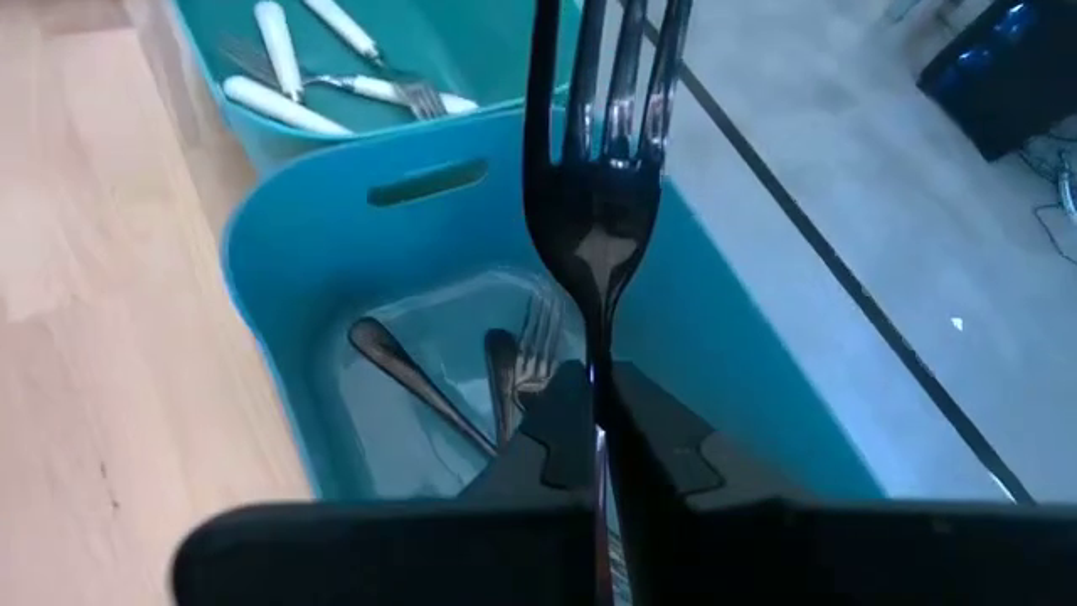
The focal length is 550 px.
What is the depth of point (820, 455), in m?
0.23
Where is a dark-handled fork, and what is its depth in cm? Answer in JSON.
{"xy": [593, 196], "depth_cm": 10.0}
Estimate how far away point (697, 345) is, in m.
0.27
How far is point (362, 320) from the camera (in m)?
0.29
